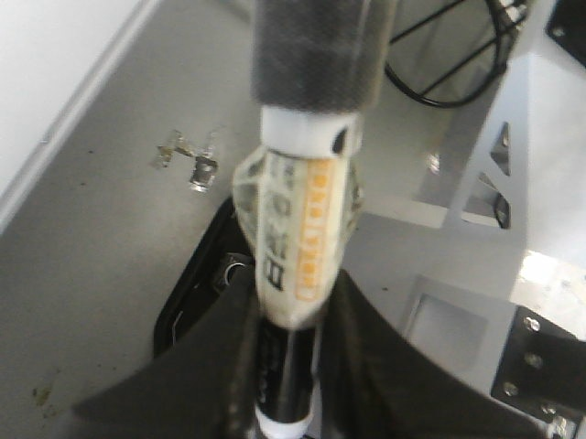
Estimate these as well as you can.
**From the camera, how far is the point at (374, 363)? No need to be exact. Answer in a sentence.**
The point at (374, 363) is at a depth of 7 cm.

**For this image, determine the depth of the point at (287, 402). No need to be exact. Answer in a sentence.**
The distance from the camera to the point at (287, 402) is 11 cm.

**For this image, determine the depth of the point at (180, 185). No need to be exact. Answer in a sentence.**
The point at (180, 185) lies at roughly 100 cm from the camera.

